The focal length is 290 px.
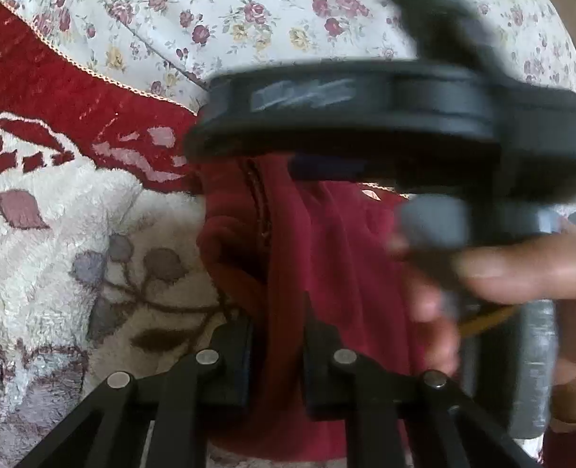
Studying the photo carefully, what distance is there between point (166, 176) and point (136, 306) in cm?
11.1

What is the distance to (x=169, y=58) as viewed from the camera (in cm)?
25.1

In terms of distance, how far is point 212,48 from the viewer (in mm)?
257

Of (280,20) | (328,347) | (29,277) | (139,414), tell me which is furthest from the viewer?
(280,20)

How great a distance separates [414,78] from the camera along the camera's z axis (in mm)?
63

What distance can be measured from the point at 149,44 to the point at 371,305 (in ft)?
1.075

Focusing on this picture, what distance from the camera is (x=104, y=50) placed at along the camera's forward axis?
22.7cm

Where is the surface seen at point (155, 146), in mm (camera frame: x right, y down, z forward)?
(-111, -74, 220)

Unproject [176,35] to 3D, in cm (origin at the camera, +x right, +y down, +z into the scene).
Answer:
(-11.6, -20.9, 24.0)

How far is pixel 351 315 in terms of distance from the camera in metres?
0.180

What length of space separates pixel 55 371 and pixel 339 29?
39.4 centimetres

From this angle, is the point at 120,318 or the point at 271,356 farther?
the point at 120,318

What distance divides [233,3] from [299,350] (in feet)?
1.080

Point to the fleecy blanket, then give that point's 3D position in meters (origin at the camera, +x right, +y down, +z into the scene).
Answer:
(43, 248), at (-0.151, 0.010, 0.134)

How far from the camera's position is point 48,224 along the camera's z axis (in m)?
0.146

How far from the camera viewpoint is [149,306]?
0.150m

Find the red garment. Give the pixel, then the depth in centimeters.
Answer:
(328,266), 19.6 centimeters

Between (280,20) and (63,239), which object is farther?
(280,20)

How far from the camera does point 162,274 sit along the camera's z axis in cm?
16.6
